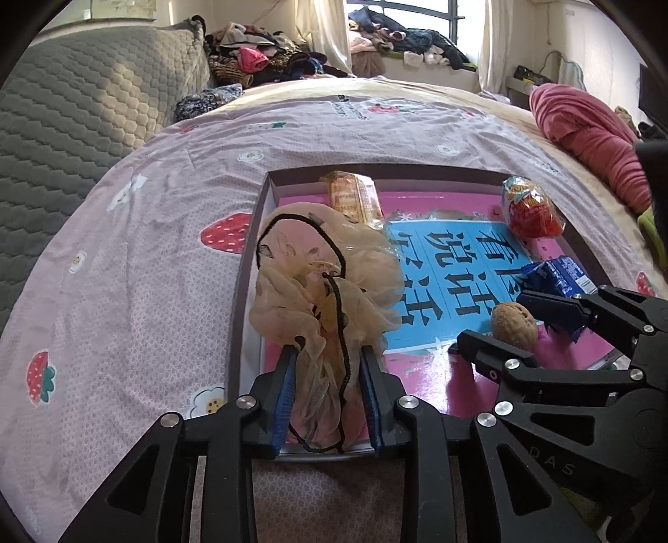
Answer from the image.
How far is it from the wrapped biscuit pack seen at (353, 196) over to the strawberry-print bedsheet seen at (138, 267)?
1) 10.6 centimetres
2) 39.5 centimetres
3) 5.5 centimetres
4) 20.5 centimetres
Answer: 4
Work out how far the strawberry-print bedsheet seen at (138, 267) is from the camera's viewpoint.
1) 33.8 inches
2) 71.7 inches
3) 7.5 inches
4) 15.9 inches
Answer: 3
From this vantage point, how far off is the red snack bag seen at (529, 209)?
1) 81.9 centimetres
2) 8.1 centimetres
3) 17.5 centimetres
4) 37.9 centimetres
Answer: 3
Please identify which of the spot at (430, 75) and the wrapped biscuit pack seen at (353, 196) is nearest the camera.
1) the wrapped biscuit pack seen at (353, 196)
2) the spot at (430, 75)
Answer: 1
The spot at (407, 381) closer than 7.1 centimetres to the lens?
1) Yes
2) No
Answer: 2
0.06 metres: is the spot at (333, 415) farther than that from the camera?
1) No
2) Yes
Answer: 2
